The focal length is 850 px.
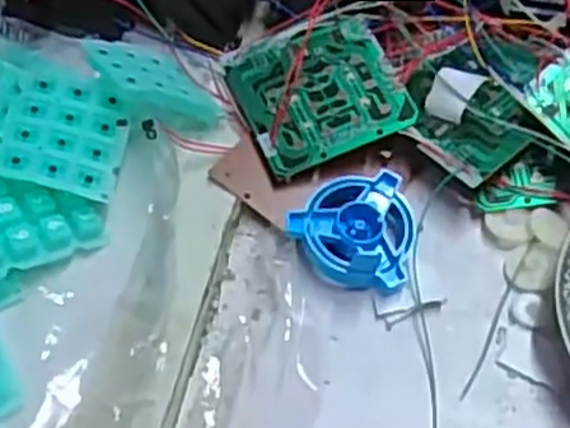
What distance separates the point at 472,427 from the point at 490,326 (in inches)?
1.74

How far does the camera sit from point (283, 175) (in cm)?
38.3

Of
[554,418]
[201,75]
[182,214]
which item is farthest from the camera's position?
[201,75]

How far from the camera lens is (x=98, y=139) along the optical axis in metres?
0.370

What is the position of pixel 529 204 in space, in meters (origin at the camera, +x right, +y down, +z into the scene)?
(0.110, -0.004, 0.378)

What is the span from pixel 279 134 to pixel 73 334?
127mm

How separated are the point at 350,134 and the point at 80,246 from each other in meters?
0.129

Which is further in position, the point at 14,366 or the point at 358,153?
the point at 358,153

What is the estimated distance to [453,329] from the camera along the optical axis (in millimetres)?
351

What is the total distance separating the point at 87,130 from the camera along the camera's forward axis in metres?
0.371

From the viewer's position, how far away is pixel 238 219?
0.380 meters

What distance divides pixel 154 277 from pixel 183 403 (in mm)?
53

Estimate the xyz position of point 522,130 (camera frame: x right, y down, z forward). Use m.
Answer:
(0.106, -0.037, 0.374)

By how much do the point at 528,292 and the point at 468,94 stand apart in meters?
0.092

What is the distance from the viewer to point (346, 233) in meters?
0.362

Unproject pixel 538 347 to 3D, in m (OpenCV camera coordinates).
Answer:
(0.104, 0.054, 0.343)

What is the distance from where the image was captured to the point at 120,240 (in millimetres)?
365

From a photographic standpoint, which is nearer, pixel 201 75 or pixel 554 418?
pixel 554 418

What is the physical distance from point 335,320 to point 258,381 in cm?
4.1

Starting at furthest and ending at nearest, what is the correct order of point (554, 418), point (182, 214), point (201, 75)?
point (201, 75) → point (182, 214) → point (554, 418)

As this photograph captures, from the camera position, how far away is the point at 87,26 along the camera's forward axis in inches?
17.89

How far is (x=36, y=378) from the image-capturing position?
0.328 m

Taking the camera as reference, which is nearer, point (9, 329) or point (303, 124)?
point (9, 329)
